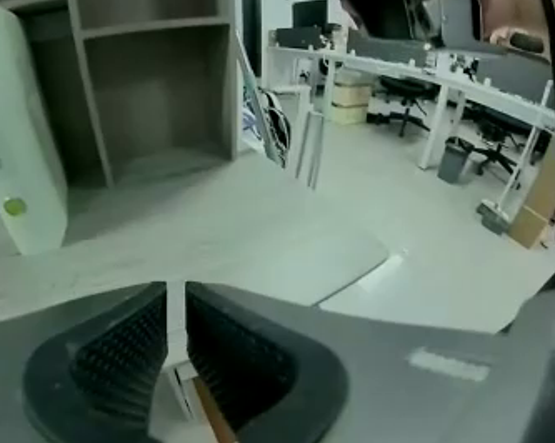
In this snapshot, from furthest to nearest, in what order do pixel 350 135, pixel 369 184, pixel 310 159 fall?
pixel 350 135 > pixel 369 184 > pixel 310 159

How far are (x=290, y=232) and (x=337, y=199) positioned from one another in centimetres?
150.6

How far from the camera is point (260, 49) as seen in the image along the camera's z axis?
288.6cm

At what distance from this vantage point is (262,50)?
2887mm

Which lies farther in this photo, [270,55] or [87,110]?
[270,55]

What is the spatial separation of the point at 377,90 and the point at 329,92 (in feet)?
3.279

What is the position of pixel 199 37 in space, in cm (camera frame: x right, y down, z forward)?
(-13.5, -37.3, 40.7)

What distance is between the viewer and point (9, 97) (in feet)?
0.472

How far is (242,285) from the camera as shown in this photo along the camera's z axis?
0.293 metres

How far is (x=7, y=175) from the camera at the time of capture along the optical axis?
16.7cm

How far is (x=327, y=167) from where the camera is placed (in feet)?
7.092

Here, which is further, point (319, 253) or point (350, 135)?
point (350, 135)

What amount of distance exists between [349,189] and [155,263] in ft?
5.891

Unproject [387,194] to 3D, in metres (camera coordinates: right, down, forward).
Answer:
(0.806, -0.174, 1.917)

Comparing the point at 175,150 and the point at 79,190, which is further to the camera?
the point at 175,150

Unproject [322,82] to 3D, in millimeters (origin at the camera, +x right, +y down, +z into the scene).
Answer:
(749, -1910, 3375)

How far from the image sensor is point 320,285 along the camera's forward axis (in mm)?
311

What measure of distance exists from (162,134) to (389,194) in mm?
1785

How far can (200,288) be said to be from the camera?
0.349 feet

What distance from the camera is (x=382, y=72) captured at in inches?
88.18

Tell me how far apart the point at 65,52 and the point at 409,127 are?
3.705m

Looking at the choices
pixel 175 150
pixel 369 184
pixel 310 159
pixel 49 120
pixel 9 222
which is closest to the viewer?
pixel 9 222

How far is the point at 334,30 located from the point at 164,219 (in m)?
3.087
